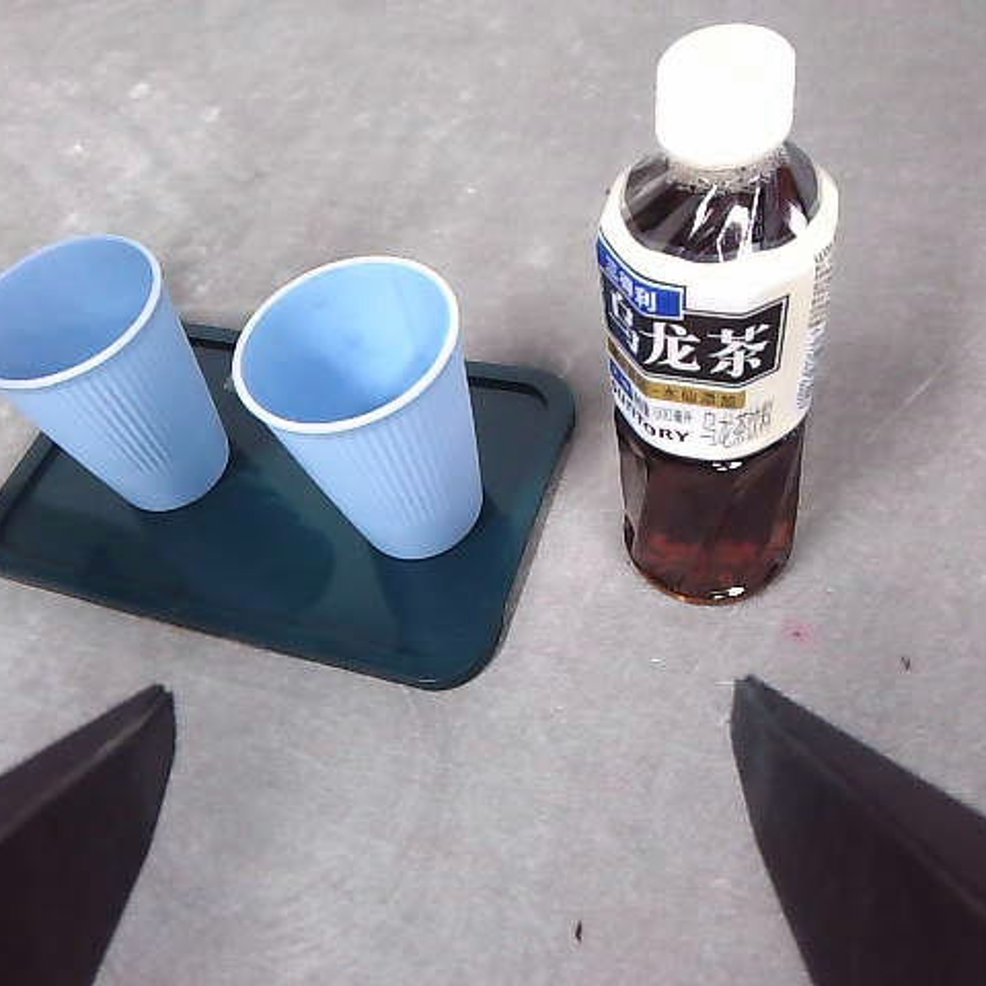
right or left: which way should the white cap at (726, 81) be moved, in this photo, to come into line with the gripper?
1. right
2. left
2. left
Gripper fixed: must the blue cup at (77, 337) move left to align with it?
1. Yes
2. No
2. No
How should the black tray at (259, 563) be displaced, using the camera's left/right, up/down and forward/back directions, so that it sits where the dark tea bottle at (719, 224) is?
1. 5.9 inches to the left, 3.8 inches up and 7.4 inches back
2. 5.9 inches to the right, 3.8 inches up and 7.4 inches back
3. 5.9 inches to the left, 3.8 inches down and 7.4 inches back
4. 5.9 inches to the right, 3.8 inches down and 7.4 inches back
2. 5.9 inches to the right, 3.8 inches up and 7.4 inches back
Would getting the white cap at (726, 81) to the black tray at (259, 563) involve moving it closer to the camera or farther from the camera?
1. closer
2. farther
2. farther
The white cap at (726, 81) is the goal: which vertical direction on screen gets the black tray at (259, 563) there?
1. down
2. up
2. up
